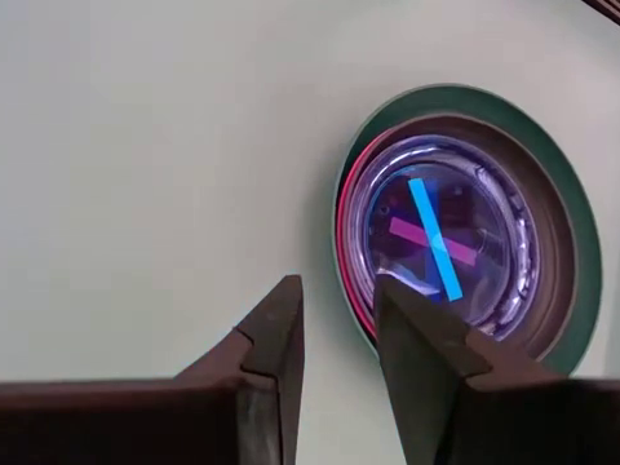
Tell me the distance from the viewpoint to pixel (510, 330). Use centimetres. I'd say 32 cm.
Which is farther out, pixel (85, 113) or pixel (349, 132)? Pixel (349, 132), it's more distant.
Which has the larger distance to the camera, pixel (390, 355) or pixel (27, 289)? Pixel (27, 289) is deeper.
For this image, determine the depth of pixel (403, 184). Use centimetres. 32 cm.
Give me the range from the camera to pixel (116, 328). Use centimetres. Around 25 cm.
Straight-line distance, pixel (85, 113) to pixel (27, 289) in centimetres? Just about 12 cm.
